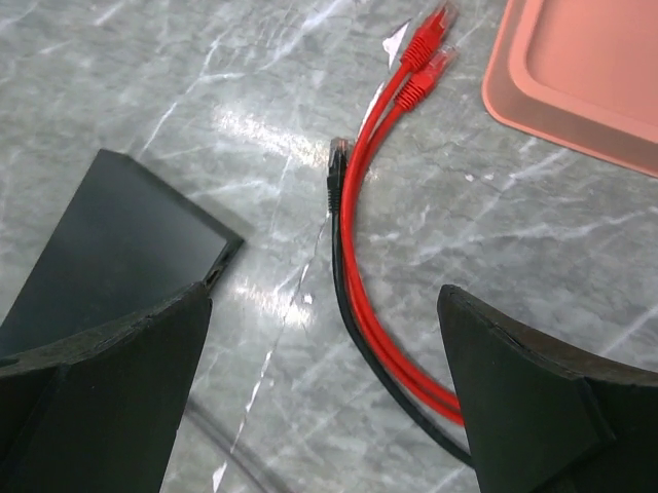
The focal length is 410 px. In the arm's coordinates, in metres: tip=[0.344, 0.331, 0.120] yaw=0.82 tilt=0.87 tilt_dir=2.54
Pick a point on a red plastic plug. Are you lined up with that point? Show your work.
Red plastic plug: pixel (428, 36)
Going straight down, the gripper lands at: (356, 272)
Offset right in the image: about 0.040 m
Offset up in the image: about 0.130 m
Image right, in the arm's axes = (cos(yaw), sin(yaw)) = (cos(0.82), sin(0.82)) = (0.682, 0.731)
Image up, in the arm's axes = (-sin(yaw), cos(yaw)) = (-0.731, 0.682)
Move = offset right * image right + offset up * image up = 0.040 * (0.682, 0.731) + 0.130 * (-0.731, 0.682) = (-0.068, 0.118) m
Target = tip + move = (0.344, 0.331) + (-0.068, 0.118) = (0.276, 0.449) m
Length of the move = sqrt((-0.068)^2 + 0.118^2) = 0.136 m
Lined up (within 0.02 m)? 0.136 >= 0.02, so no
